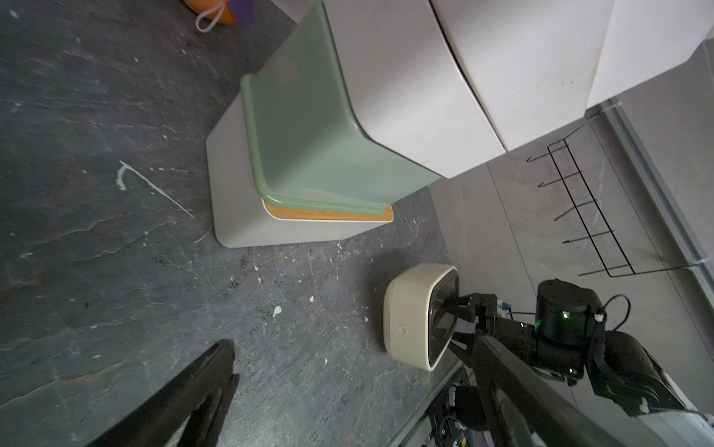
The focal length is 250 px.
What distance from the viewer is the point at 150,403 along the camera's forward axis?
64mm

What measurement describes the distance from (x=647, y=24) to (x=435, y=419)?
1.705ft

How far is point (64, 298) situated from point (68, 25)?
0.218 m

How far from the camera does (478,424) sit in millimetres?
443

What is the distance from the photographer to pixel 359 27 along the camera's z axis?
0.150 meters

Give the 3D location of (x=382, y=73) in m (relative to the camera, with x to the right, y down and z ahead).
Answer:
(0.015, -0.072, 0.137)

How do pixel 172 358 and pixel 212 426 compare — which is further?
pixel 172 358

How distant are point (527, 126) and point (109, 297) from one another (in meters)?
0.341

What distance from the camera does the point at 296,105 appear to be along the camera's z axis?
18.3cm

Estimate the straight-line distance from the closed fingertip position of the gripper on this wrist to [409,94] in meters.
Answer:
0.120

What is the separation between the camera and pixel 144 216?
215mm

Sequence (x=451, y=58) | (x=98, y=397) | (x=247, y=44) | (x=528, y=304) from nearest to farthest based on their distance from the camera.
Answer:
(x=451, y=58), (x=98, y=397), (x=247, y=44), (x=528, y=304)

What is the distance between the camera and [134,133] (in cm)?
22.8

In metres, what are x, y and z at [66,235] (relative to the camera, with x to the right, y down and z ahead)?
(-0.206, 0.015, 0.177)

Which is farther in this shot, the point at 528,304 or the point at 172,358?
the point at 528,304

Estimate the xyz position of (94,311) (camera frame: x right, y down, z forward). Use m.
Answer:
(-0.185, 0.064, 0.176)

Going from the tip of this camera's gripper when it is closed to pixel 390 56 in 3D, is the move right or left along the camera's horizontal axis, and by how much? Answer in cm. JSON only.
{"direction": "right", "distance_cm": 1.8}

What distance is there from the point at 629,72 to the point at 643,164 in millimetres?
618

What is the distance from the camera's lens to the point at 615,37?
0.135 m

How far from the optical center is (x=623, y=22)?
0.414 feet

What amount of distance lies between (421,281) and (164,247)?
12.04 inches

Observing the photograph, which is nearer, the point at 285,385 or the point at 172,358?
the point at 172,358

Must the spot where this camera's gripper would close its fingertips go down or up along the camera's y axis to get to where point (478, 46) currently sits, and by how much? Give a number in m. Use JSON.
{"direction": "up", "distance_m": 0.122}

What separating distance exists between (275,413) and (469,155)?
0.971 feet

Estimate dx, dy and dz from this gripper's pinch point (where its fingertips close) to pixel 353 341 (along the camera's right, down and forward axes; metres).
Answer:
(-0.004, 0.118, 0.258)

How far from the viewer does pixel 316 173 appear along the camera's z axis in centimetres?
18.4

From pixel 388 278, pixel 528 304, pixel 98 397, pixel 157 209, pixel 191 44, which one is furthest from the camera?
pixel 528 304
